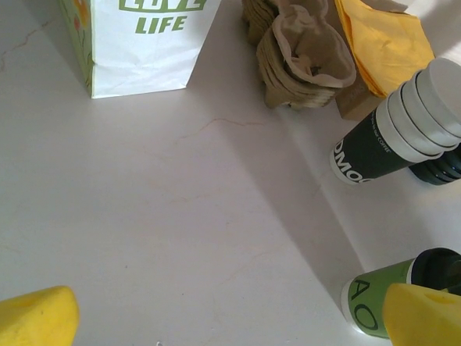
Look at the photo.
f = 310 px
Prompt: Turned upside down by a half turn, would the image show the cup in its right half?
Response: no

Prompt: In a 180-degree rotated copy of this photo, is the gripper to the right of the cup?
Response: yes

